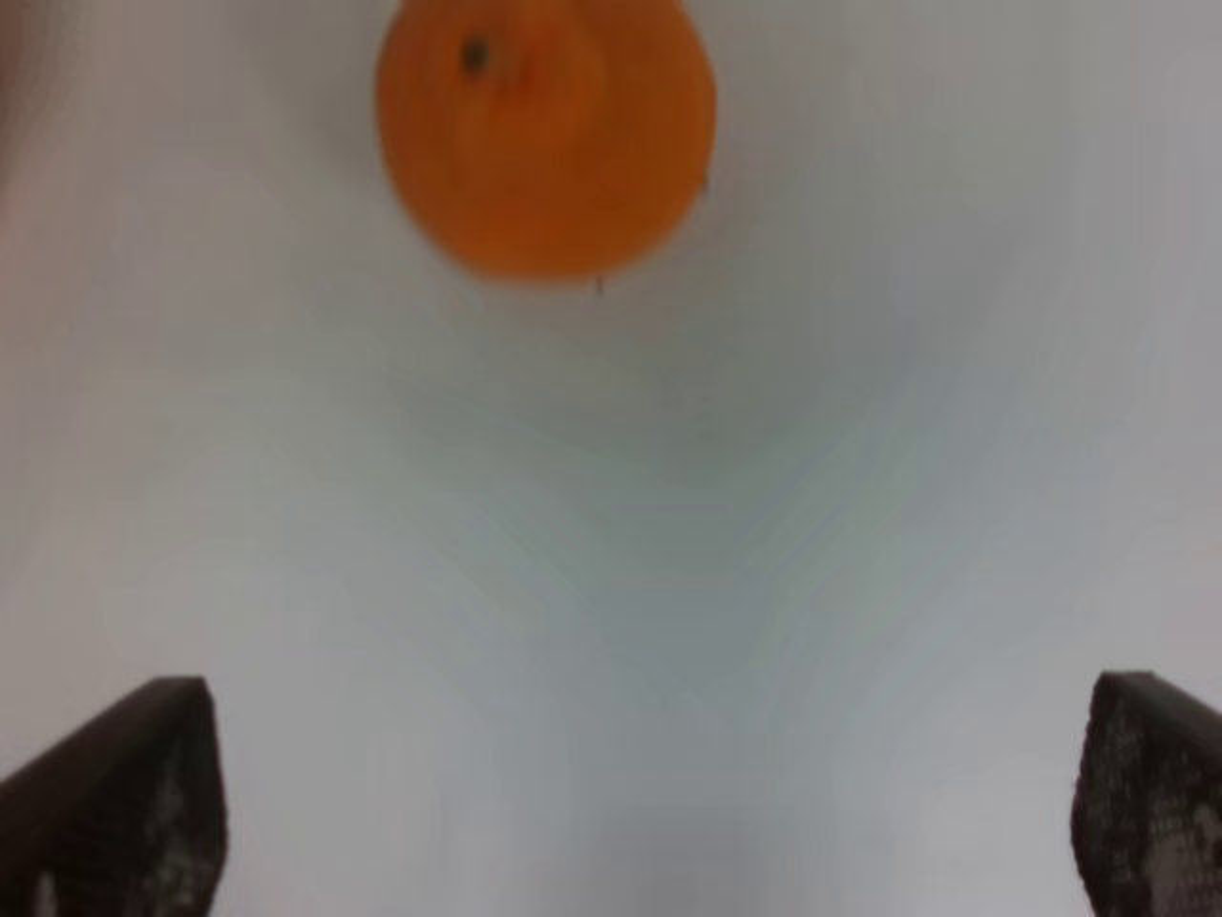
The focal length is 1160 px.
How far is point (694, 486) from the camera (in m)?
0.330
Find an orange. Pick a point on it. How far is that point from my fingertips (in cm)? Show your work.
Where the fingertips would meet: pixel (639, 749), depth ≈ 12.0 cm
Orange: pixel (545, 134), depth ≈ 25.9 cm
Ahead = object depth - fingertip depth = 25.9 - 12.0 = 13.9 cm
Right of the fingertips ≈ -1.8 cm
Down from the fingertips ≈ -10.2 cm
Total distance = sqrt(ahead^2 + right^2 + down^2) = sqrt(13.9^2 + (-1.8)^2 + (-10.2)^2) = 17.3 cm
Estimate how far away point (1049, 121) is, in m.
0.323
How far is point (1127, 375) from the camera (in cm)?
32.4
